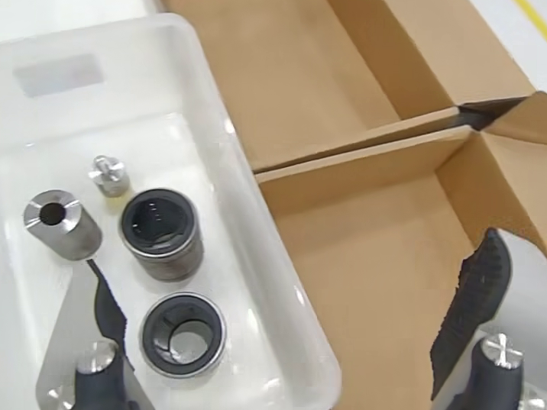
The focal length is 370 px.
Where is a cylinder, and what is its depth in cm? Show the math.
Location: (57, 217)
Endpoints: (32, 199), (97, 249)
Size in the image = sqrt((97 - 32)**2 + (249 - 199)**2) = 82 px
True size ~ 5.9 cm
Distance from the camera = focal length * true size / size in the image = 370 * 5.9 / 82 = 26.6 cm
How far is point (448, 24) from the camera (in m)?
0.451
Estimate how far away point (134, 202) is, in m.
0.248
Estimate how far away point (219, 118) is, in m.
0.250
